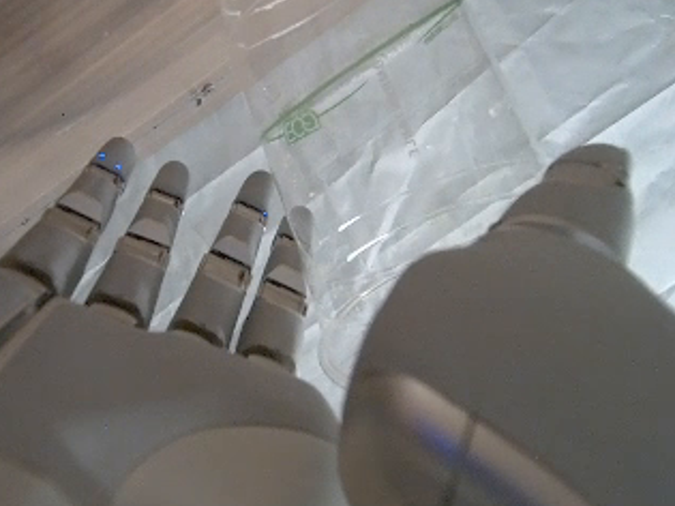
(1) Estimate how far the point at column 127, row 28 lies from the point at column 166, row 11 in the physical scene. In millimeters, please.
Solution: It's about 15mm.
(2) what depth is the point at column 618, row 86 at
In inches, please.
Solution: Its depth is about 29.2in.
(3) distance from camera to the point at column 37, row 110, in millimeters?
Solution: 134mm.
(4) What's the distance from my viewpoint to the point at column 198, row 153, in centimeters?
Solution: Approximately 63.7cm.
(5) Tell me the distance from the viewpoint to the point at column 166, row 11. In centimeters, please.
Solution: Roughly 13.6cm.
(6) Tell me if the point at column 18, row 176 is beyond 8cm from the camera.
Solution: yep
